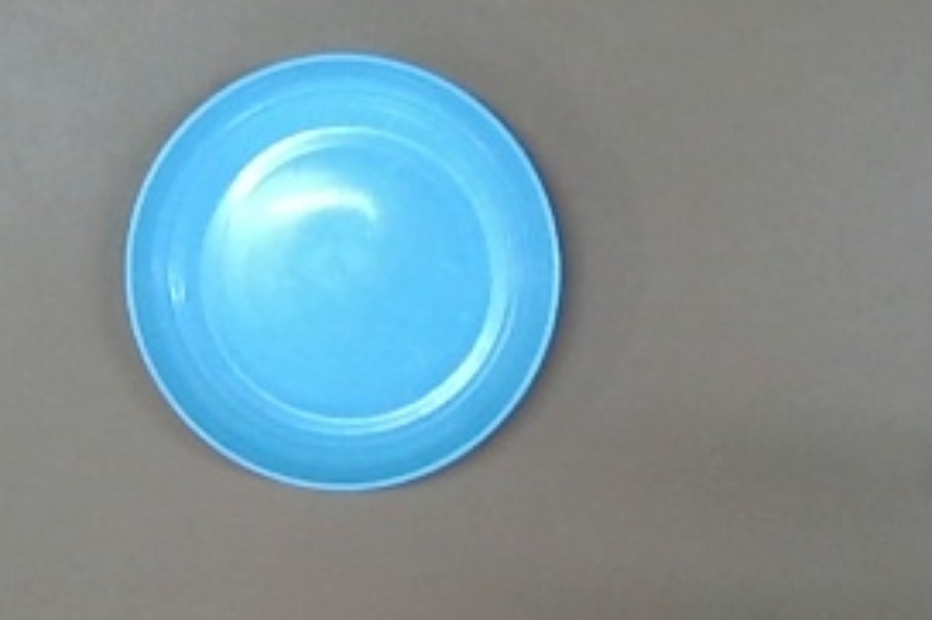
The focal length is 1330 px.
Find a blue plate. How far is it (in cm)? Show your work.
Pixel: (340, 265)
Opposite edges: (128, 272), (560, 272)
Span in pixels = 560 − 128 = 432 px
Actual span ≈ 19.8 cm
Distance = focal length × actual span / span in pixels = 1330 × 19.8 / 432 = 61.0 cm
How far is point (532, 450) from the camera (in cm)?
63.9
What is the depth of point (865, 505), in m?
0.641
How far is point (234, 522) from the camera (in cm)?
64.3
